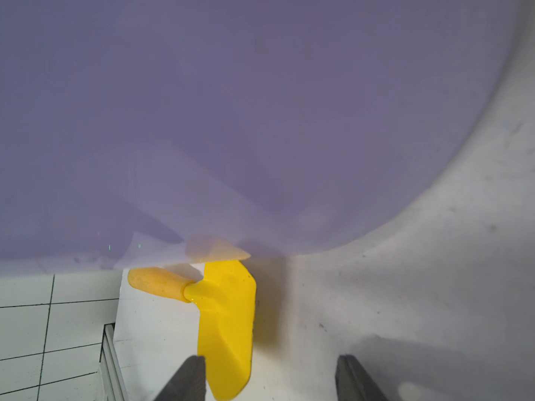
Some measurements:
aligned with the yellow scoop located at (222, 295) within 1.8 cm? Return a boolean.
False
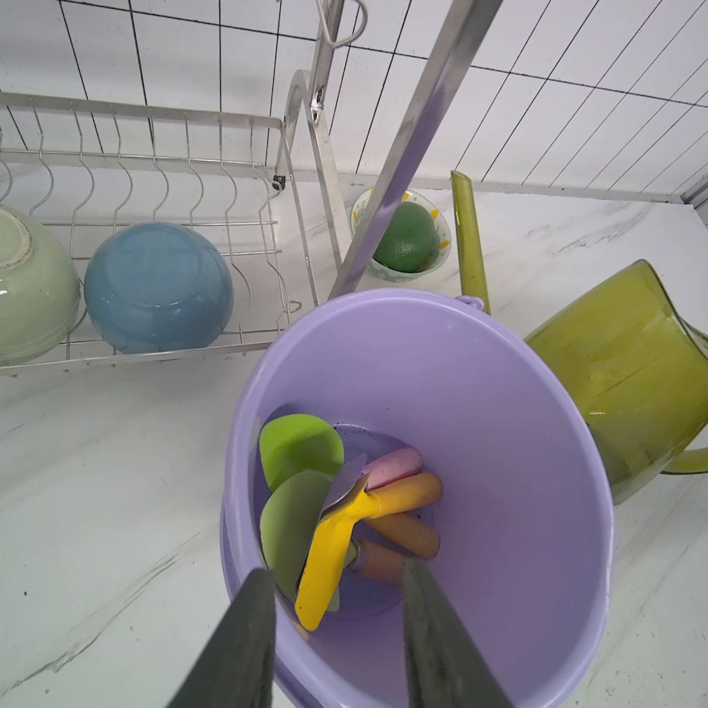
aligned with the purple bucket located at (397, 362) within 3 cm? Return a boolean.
False
